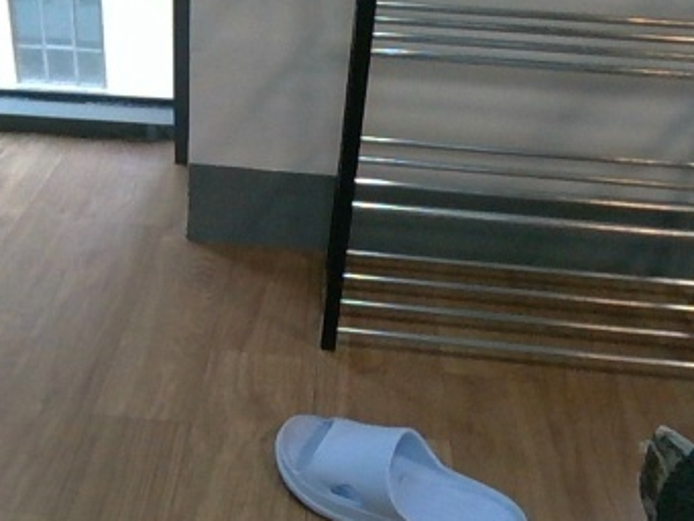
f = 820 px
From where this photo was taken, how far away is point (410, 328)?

99.5 cm from the camera.

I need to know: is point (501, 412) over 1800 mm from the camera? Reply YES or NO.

NO

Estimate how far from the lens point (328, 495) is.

That's 73.3 cm.

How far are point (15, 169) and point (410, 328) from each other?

75.0 cm

